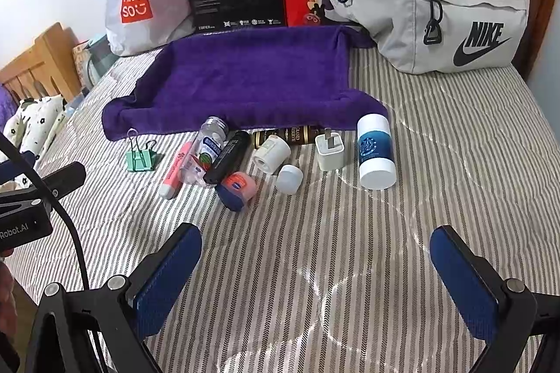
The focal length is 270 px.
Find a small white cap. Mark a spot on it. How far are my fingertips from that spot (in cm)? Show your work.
Where the fingertips would meet: pixel (318, 222), depth ≈ 12.9 cm
Small white cap: pixel (290, 178), depth ≈ 25.9 cm
Ahead = object depth − fingertip depth = 25.9 − 12.9 = 13.0 cm
Right of the fingertips ≈ -2.7 cm
Down from the fingertips ≈ -0.8 cm
Distance = √(ahead² + right² + down²) = √(13.0² + (-2.7)² + (-0.8)²) = 13.3 cm
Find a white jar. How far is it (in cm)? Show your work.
Pixel: (272, 153)
Edge pixels: (259, 169), (284, 140)
Span in the image = √((284 − 259)² + (169 − 140)²) = 38 px
True span ≈ 4.0 cm
Depth = focal length × true span / span in the image = 270 × 4.0 / 38 = 28.4 cm
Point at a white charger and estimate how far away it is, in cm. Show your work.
Pixel: (330, 150)
Edge pixels: (329, 132), (331, 170)
Span in the image = √((331 − 329)² + (170 − 132)²) = 38 px
True span ≈ 4.0 cm
Depth = focal length × true span / span in the image = 270 × 4.0 / 38 = 28.4 cm
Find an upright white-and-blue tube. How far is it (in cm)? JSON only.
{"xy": [375, 153], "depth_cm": 25.3}
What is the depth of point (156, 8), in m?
0.425
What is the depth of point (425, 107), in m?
0.342
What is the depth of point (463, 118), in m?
0.329
